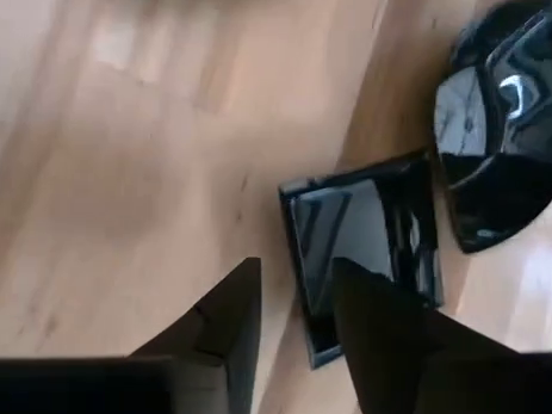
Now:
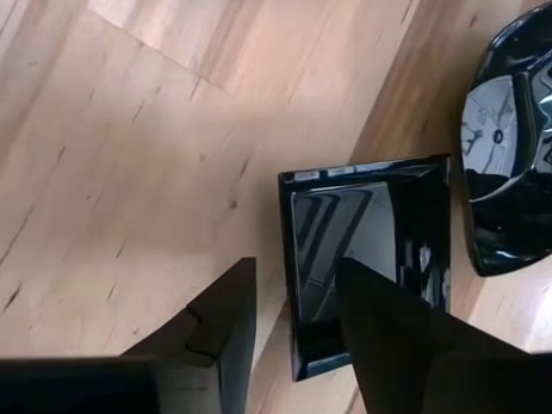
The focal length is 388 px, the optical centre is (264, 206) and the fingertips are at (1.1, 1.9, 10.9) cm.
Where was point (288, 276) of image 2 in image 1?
[297, 274]
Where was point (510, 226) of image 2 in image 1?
[488, 205]
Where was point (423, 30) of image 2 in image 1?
[391, 37]
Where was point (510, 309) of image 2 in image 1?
[497, 281]
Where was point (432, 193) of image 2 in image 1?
[415, 185]
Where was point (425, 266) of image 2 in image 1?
[415, 251]
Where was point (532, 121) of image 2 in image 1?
[497, 106]
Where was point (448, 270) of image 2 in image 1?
[437, 252]
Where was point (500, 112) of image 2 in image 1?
[467, 103]
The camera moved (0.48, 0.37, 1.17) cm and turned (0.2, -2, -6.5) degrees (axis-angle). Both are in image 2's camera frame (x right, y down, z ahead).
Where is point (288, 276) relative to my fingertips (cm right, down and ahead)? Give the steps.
In image 1: (297, 274)
Lens distortion: small, but there's too little parallax to triangulate reliably
Depth ~ 11.1 cm
Right of the camera = (x - centre x) * depth / focal length = (288 - 264) * 11.1 / 388 = 0.7 cm
Down from the camera = (y - centre y) * depth / focal length = (276 - 206) * 11.1 / 388 = 2.0 cm
Offset = (right, down, depth) - fingertips = (0.7, 2.0, 11.1) - (1.1, 1.9, 10.9) = (-0.4, 0.1, 0.2) cm
Between the fingers? yes
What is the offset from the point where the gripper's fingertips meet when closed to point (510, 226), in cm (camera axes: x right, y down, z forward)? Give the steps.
In image 1: (488, 205)
Lens distortion: small
Corrected for the turn = (488, 205) rotated by (-0.2, 2, 6.5) degrees = (505, 233)
Shift in y = 233 - 226 = 7 px, too small to triangulate
Depth ~ 13.2 cm
Right of the camera = (x - centre x) * depth / focal length = (510 - 264) * 13.2 / 388 = 8.4 cm
Down from the camera = (y - centre y) * depth / focal length = (226 - 206) * 13.2 / 388 = 0.7 cm
Offset = (right, down, depth) - fingertips = (8.4, 0.7, 13.2) - (1.1, 1.9, 10.9) = (7.3, -1.2, 2.3) cm
Between the fingers? no
